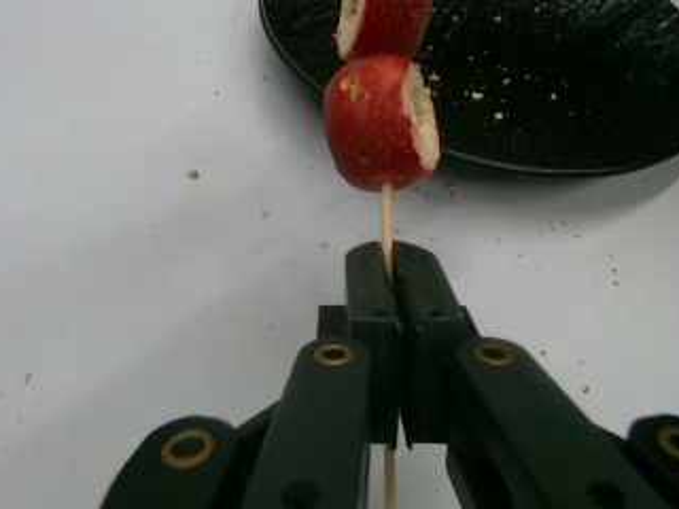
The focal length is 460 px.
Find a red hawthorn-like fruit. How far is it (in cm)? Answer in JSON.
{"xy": [380, 132], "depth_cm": 8.2}
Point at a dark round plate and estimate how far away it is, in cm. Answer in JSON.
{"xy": [576, 83], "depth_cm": 20.7}
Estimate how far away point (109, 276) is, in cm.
14.3
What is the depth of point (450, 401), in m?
0.07
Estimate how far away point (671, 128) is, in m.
0.18
